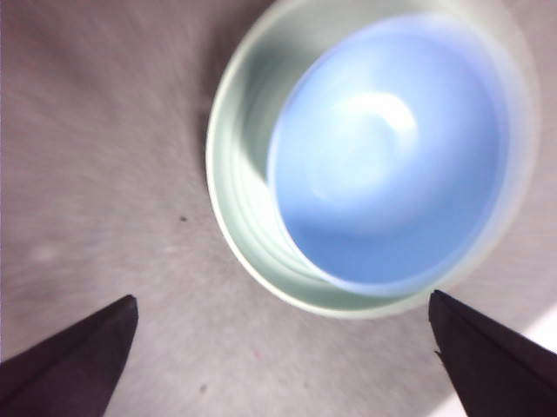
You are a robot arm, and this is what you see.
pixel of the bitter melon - Can't see any bitter melon
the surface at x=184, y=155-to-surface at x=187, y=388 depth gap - 1.7 inches
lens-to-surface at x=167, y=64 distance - 8.3 inches
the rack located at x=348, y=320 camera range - No rack visible
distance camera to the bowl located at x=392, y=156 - 9.8 inches
